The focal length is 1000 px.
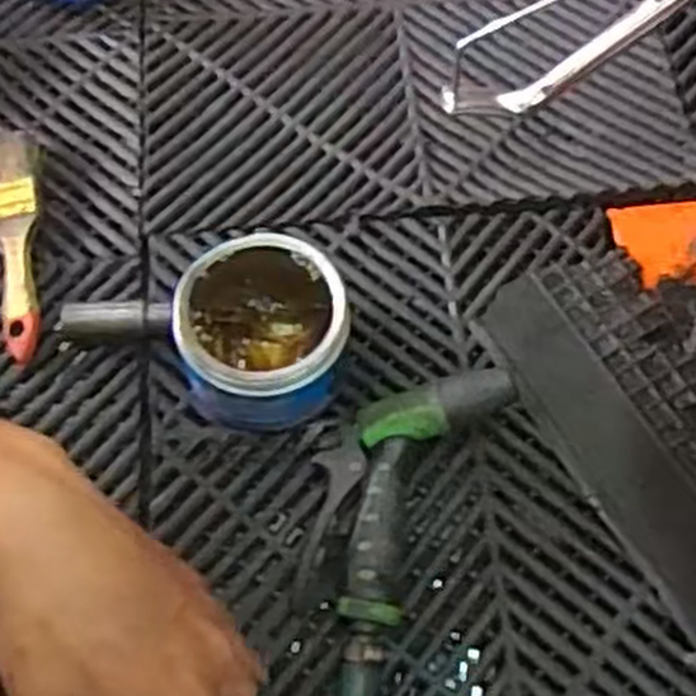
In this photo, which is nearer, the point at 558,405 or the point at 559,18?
the point at 558,405

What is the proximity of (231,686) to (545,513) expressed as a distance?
10.38 inches

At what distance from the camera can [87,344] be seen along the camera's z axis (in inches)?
25.78

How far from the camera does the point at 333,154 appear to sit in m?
0.718

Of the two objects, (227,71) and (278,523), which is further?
(227,71)

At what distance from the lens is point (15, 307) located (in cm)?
65.2

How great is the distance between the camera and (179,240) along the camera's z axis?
2.234 feet

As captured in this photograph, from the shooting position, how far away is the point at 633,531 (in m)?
0.605

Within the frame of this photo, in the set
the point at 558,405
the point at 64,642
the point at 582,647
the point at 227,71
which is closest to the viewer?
the point at 64,642

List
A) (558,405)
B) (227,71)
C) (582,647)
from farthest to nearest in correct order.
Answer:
(227,71)
(558,405)
(582,647)

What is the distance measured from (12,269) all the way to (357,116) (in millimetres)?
269

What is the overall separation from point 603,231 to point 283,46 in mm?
286

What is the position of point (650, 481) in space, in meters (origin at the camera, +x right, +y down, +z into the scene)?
(0.185, 0.080, 0.614)

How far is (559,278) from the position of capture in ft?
2.208

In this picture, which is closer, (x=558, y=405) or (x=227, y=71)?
(x=558, y=405)

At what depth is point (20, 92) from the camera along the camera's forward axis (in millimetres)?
743

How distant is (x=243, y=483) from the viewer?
0.624 meters

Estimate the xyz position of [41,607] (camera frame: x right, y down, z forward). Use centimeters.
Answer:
(-10.7, 8.9, 36.3)

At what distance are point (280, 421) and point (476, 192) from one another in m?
0.218

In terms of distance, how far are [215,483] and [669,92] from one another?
439mm

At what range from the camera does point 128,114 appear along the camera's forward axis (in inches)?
28.71

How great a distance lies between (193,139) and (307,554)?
0.314 metres

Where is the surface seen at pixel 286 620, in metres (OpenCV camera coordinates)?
(-0.035, 0.155, 0.596)
